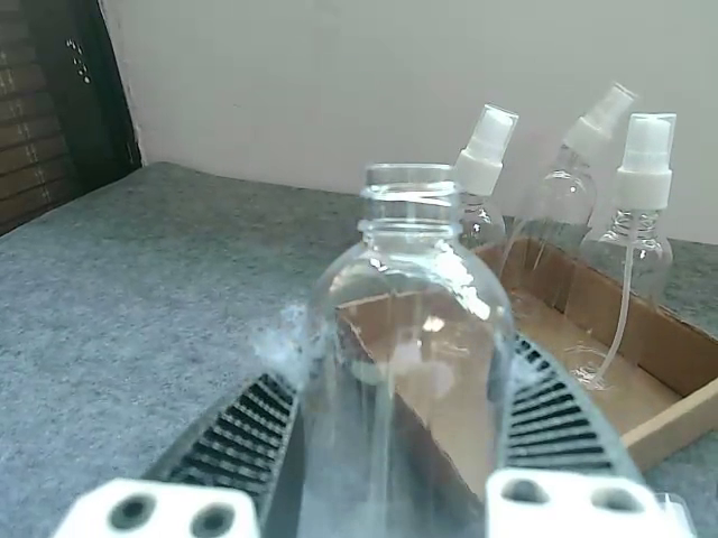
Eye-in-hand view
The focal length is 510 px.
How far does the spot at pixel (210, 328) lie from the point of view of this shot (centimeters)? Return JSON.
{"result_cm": 34}
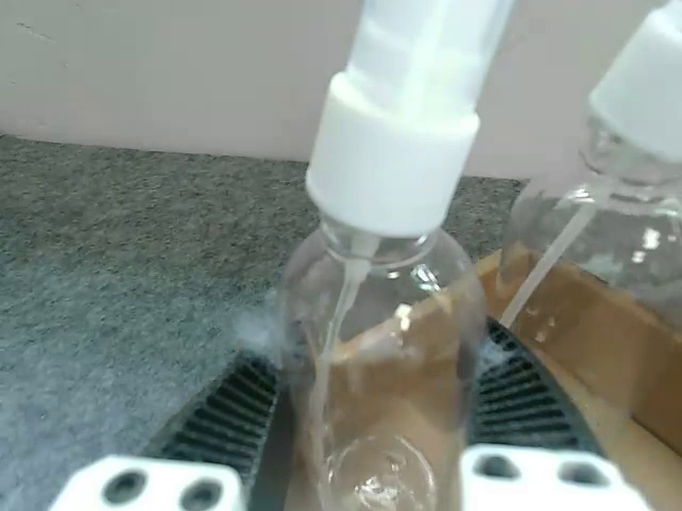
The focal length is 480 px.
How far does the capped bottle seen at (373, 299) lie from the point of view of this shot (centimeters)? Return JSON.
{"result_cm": 8}
